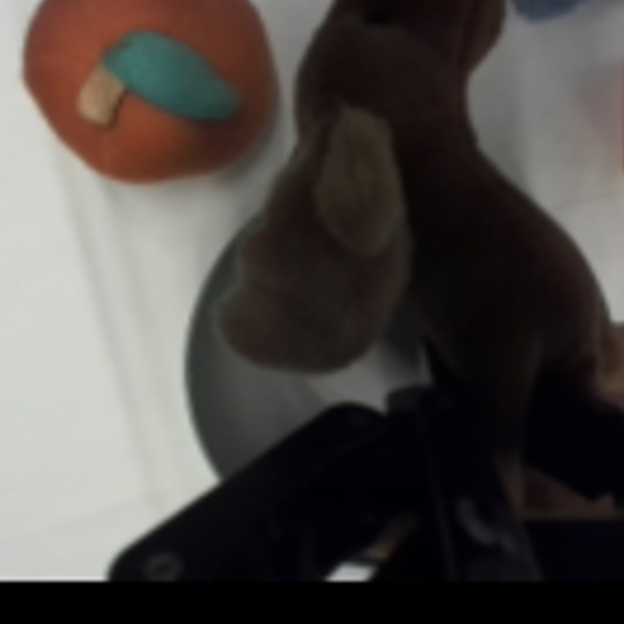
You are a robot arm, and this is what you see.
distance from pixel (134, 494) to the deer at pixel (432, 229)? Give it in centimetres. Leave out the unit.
26.0
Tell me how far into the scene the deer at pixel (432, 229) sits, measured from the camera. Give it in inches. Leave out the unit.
4.7
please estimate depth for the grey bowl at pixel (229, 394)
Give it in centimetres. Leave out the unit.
26.1
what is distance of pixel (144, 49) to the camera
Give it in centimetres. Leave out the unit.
20.6
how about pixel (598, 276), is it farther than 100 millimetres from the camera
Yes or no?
Yes.
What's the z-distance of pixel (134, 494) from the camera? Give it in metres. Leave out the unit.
0.320
